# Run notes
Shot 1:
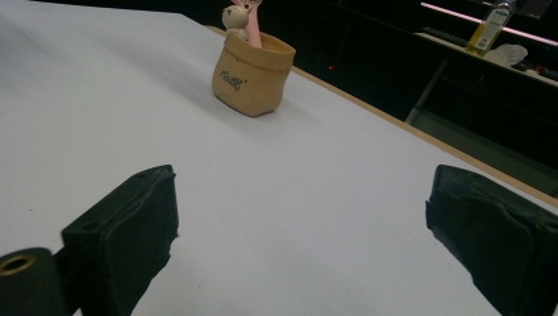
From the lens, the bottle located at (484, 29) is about 105.5 centimeters away.
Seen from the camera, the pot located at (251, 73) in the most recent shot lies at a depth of 29.9 centimeters.
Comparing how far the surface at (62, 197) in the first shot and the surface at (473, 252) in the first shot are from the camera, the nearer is the surface at (473, 252) in the first shot.
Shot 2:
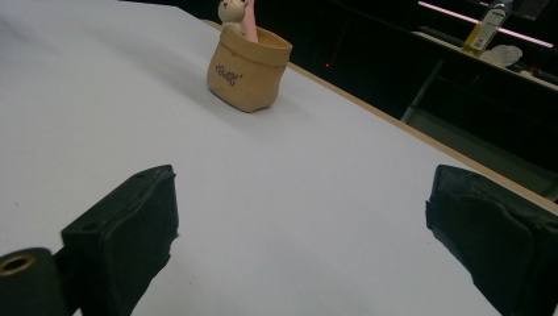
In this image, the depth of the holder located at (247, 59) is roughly 29.0 centimeters.
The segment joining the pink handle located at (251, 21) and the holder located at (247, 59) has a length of 5.0 centimeters.
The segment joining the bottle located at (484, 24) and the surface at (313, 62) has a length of 106.8 centimeters.
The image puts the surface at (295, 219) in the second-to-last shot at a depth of 21.2 centimeters.
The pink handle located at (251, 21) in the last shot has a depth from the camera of 30.7 centimeters.
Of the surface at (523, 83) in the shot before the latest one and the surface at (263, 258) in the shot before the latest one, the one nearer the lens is the surface at (263, 258) in the shot before the latest one.
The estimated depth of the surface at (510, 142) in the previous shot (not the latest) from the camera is 141.6 centimeters.
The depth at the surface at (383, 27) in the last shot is 107.7 centimeters.
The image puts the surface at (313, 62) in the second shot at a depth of 196.7 centimeters.
